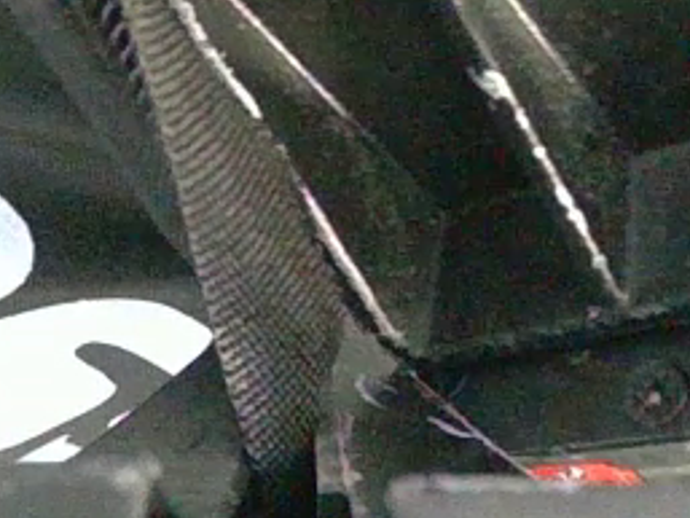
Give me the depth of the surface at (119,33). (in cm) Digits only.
8.6
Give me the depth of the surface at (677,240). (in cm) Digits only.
9.2
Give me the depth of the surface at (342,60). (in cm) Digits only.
9.4
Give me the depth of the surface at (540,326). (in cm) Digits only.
10.0
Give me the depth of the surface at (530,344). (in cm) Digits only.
10.2
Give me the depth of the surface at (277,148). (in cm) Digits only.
9.7
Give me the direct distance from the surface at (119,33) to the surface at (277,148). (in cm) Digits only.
1.9
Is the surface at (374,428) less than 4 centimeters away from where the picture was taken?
nope
